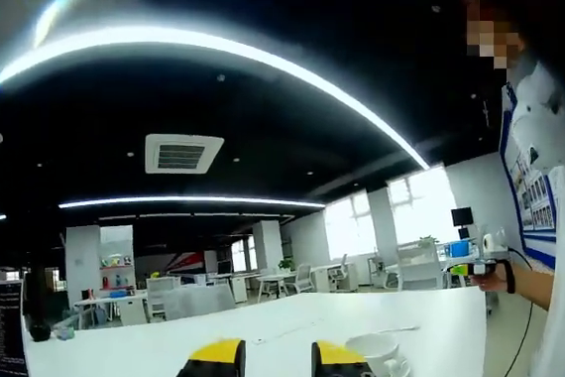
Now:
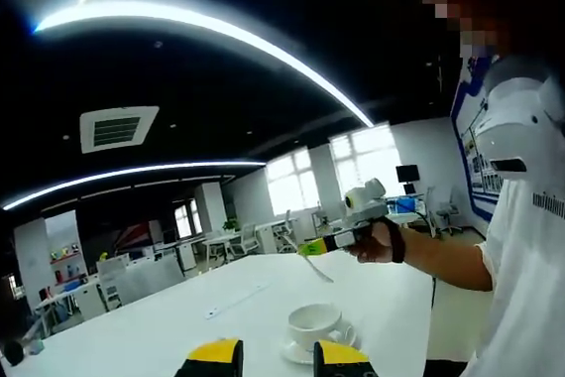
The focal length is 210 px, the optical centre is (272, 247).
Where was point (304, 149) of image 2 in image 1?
[363, 192]
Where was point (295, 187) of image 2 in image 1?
[353, 231]
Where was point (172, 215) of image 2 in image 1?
[229, 249]
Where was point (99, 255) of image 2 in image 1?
[151, 273]
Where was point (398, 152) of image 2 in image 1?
[453, 195]
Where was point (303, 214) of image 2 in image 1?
[359, 259]
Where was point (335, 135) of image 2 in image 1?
[393, 178]
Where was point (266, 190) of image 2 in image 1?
[323, 233]
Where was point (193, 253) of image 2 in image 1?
[246, 287]
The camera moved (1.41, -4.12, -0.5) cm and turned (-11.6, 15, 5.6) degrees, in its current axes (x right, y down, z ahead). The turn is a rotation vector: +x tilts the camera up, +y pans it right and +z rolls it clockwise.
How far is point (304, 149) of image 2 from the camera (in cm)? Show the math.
In image 1: (363, 192)
Lens distortion: too large to triangulate
Estimated depth ≈ 519.9 cm
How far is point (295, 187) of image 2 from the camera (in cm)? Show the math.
In image 1: (353, 231)
Lens distortion: small
Without the rotation = (353, 231) rotated by (11.6, -15, -5.6) degrees = (292, 184)
Parallax in x = 292 - 295 = -3 px, too small to triangulate
Estimated depth ≈ 569.0 cm
